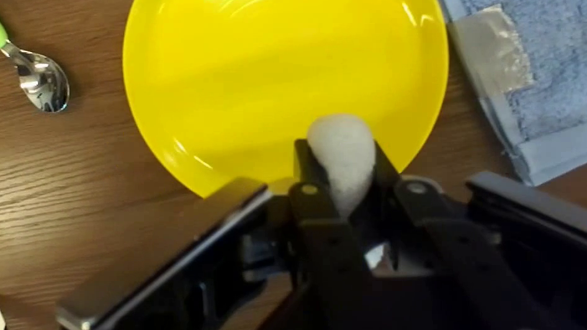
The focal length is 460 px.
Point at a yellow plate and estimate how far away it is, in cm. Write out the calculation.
Location: (286, 28)
Edge pixels: (123, 64), (442, 19)
Size in the image = √((442 - 123)² + (64 - 19)²) = 322 px
Actual size ≈ 18.2 cm
Depth = focal length × actual size / size in the image = 460 × 18.2 / 322 = 26.0 cm
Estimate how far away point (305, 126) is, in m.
0.283
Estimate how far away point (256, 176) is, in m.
0.292
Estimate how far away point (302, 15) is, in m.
0.268
